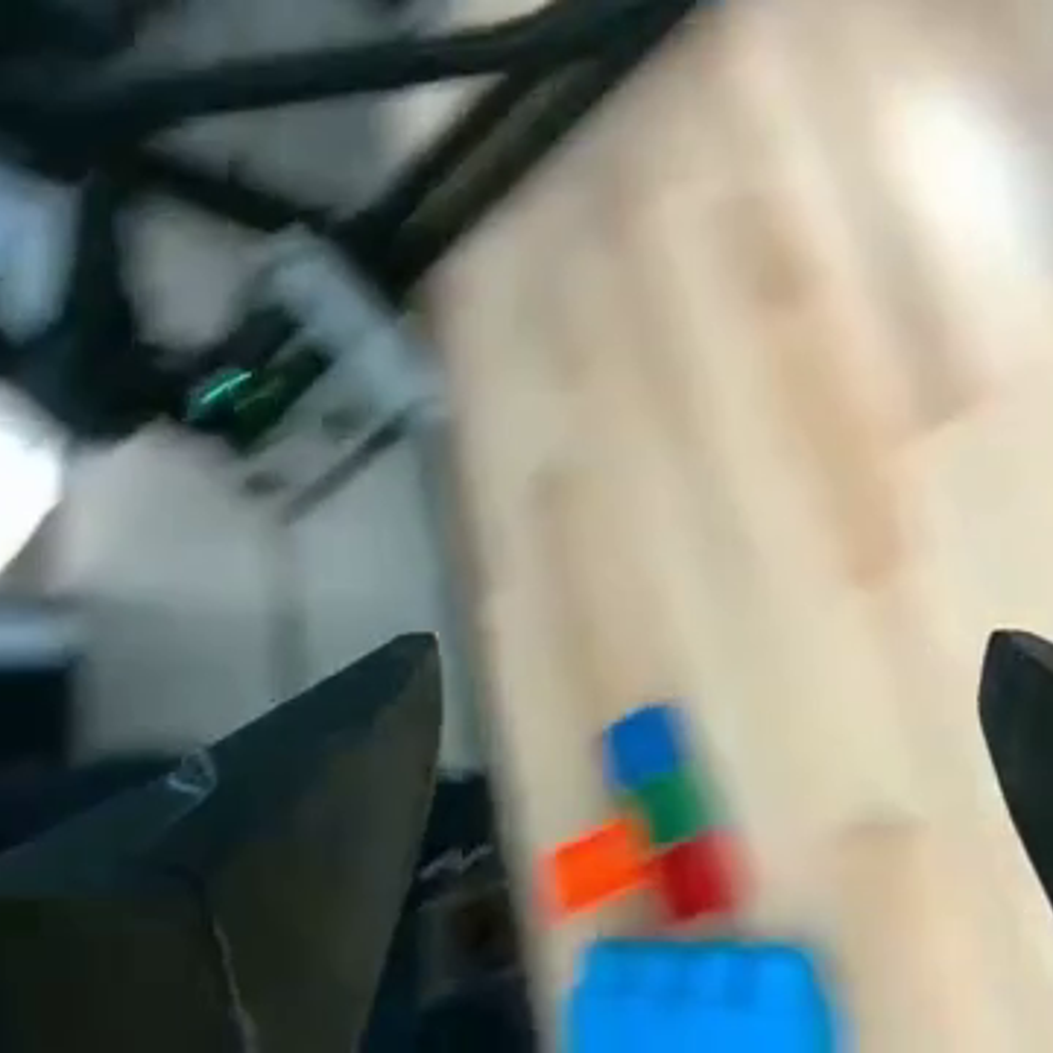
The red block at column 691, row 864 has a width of 32 millimetres.
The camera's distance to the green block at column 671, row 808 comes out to 425 millimetres.
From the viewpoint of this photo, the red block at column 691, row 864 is 413 millimetres away.
